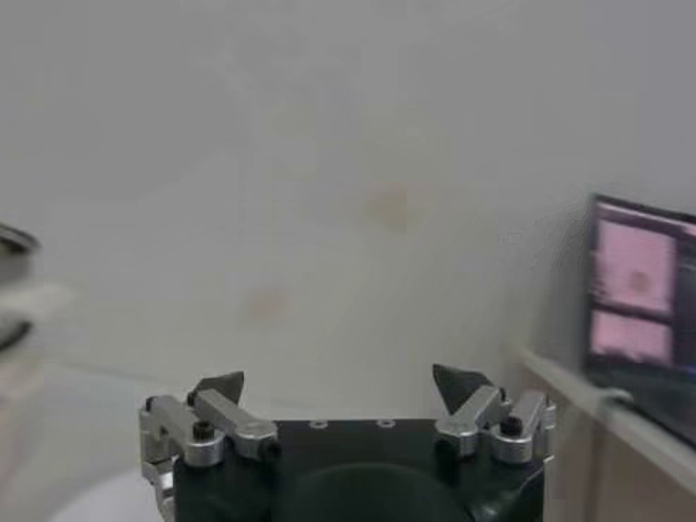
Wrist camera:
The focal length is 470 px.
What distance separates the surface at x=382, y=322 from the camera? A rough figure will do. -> ~710mm.
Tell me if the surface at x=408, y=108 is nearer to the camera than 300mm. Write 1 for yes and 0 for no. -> 0
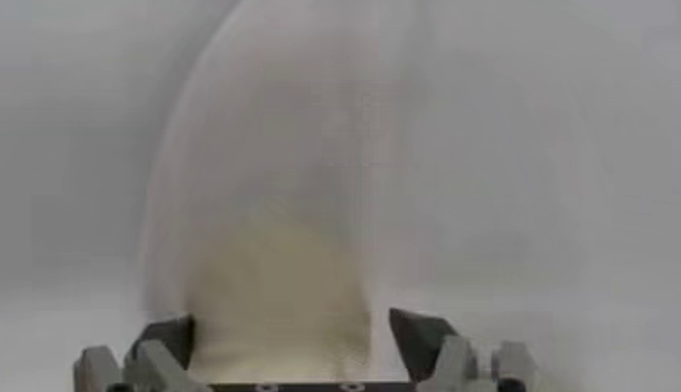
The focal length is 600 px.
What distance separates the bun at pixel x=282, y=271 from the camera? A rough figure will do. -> ~246mm.
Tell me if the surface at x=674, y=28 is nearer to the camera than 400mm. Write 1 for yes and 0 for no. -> 1
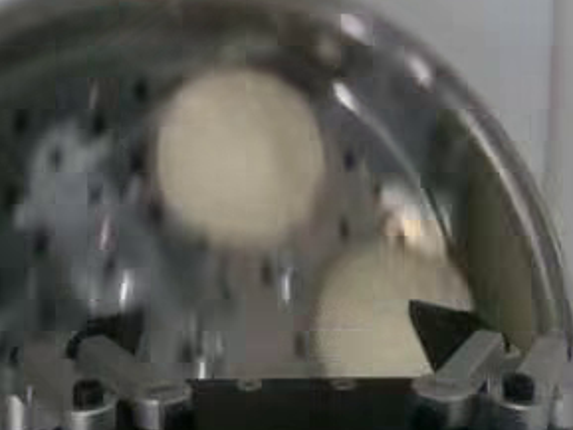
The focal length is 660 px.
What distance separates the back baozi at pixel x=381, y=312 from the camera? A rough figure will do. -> ~288mm.
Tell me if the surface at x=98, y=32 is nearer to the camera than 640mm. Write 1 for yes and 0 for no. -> 1
